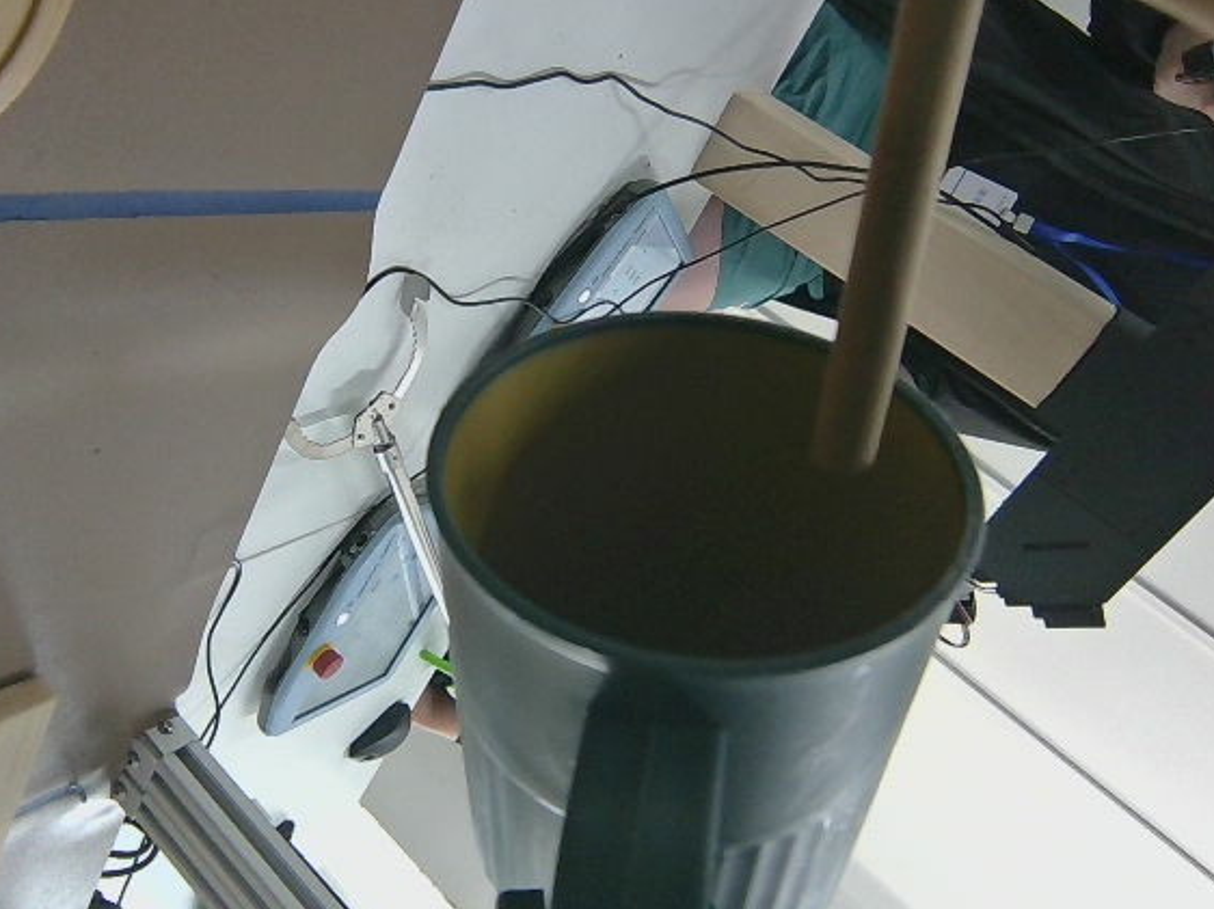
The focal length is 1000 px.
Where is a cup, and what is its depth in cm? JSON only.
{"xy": [698, 618], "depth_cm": 18.6}
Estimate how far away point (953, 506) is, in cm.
14.4
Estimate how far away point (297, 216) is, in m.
0.426
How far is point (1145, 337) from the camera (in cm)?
83.5
